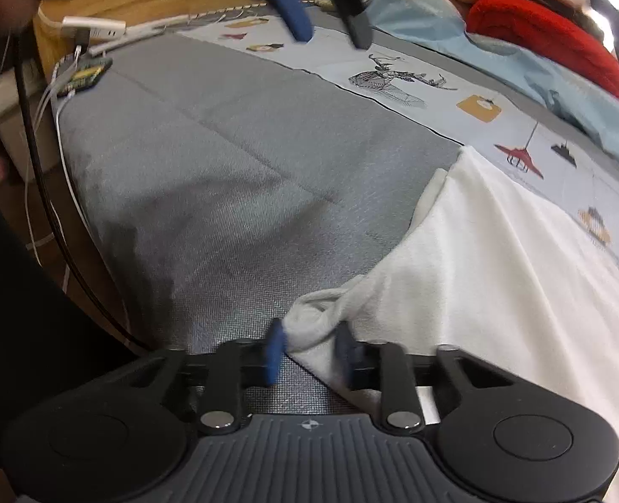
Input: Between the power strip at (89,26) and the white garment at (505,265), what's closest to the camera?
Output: The white garment.
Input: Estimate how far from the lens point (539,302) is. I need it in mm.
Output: About 168 mm.
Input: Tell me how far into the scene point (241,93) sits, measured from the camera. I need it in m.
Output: About 0.383 m.
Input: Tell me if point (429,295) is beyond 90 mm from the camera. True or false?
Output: True.
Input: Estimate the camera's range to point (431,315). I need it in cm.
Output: About 14.8 cm.
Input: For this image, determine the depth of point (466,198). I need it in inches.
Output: About 8.6 in.
